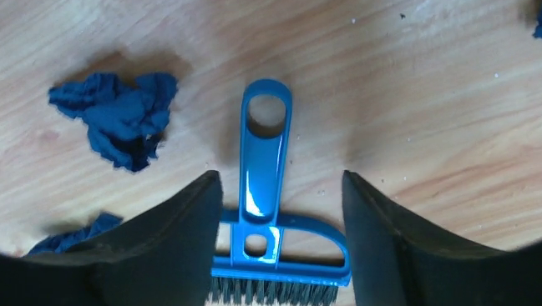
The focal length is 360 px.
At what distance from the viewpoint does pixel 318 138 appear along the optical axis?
14.5cm

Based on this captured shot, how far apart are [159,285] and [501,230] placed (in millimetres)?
172

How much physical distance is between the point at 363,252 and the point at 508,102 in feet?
0.26

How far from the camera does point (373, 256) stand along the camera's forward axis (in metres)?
0.10

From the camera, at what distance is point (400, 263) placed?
73mm

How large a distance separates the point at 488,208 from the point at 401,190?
0.04 m

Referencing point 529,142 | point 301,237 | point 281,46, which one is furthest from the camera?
point 301,237

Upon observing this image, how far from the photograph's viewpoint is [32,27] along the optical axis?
0.12 metres

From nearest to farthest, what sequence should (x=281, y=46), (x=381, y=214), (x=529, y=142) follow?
(x=381, y=214) < (x=281, y=46) < (x=529, y=142)

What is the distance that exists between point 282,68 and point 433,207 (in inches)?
4.00

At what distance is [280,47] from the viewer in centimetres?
11.9

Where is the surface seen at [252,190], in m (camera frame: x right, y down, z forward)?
(-0.008, 0.017, 0.161)

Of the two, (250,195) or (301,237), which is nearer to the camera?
(250,195)

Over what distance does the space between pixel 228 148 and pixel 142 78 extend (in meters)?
0.05

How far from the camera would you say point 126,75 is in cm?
13.0

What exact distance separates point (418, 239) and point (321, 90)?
68mm

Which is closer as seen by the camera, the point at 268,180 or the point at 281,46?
the point at 281,46

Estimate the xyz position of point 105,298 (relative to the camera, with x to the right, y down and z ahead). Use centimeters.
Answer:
(-2.5, 2.2, 5.7)

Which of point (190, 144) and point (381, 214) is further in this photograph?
point (190, 144)

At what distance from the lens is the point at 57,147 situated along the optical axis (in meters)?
0.16

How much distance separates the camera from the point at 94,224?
0.611 feet

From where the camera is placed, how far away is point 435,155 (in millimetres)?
147

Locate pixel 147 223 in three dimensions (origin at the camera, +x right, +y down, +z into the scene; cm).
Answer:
(-3.1, 1.8, 9.2)
